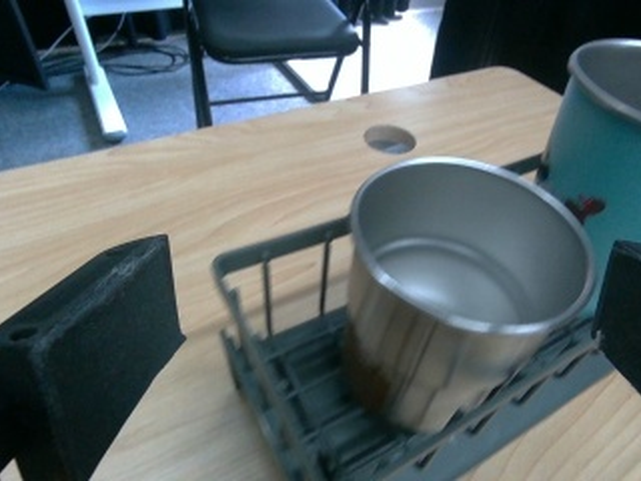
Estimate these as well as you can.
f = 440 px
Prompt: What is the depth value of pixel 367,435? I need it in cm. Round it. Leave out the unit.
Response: 19

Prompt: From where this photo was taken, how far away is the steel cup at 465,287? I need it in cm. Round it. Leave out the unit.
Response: 18

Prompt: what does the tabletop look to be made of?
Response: light wood or wood laminate

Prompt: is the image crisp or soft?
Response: soft, a bit blurry

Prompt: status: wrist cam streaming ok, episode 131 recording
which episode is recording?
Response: episode 131

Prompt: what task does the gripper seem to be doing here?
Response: placing or picking a cup at the rack

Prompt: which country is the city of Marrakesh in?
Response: Marrakesh is in Morocco.

